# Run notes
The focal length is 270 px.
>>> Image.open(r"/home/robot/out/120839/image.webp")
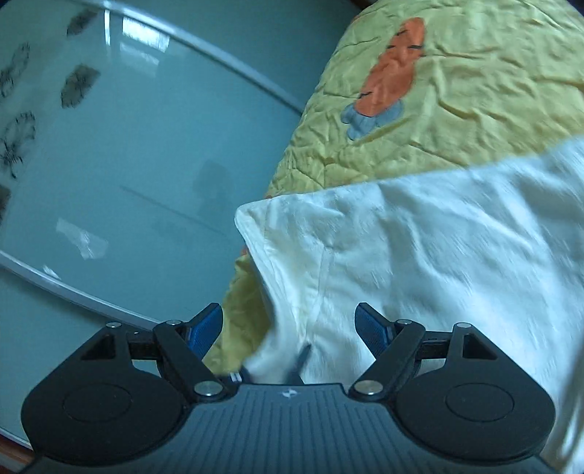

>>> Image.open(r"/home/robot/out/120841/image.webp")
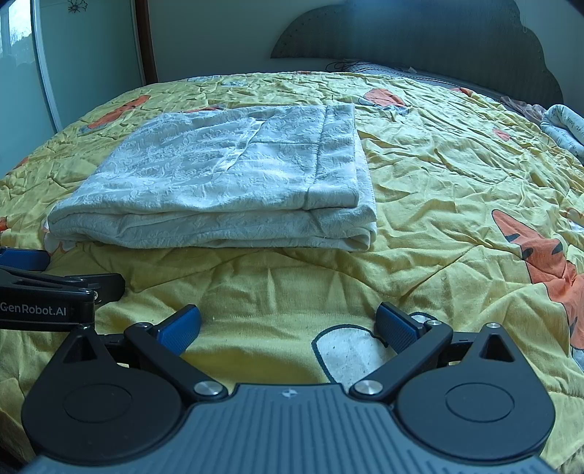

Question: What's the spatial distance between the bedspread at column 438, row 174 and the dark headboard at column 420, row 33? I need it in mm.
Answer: Approximately 1378 mm

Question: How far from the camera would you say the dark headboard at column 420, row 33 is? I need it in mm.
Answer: Approximately 986 mm

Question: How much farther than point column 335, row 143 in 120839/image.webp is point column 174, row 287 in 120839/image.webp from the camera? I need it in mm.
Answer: Approximately 313 mm

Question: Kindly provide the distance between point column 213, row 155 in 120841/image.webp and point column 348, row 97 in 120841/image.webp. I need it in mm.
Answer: Approximately 328 mm

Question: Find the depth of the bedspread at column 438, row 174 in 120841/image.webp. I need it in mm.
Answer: Approximately 252 mm

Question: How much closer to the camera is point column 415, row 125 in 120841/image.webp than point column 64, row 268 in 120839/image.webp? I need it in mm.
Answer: 122 mm

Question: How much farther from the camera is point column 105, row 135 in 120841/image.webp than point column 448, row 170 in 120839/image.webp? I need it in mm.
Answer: 196 mm

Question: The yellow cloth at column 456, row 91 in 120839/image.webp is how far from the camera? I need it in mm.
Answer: Approximately 191 mm

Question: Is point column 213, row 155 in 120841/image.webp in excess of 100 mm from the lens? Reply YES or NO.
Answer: YES

